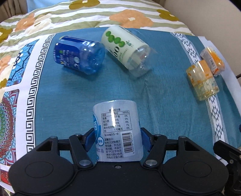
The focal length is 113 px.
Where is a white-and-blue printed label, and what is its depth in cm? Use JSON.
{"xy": [116, 128], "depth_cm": 11.5}
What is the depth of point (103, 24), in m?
0.55
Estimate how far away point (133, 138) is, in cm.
11.6
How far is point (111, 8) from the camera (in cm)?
61.0
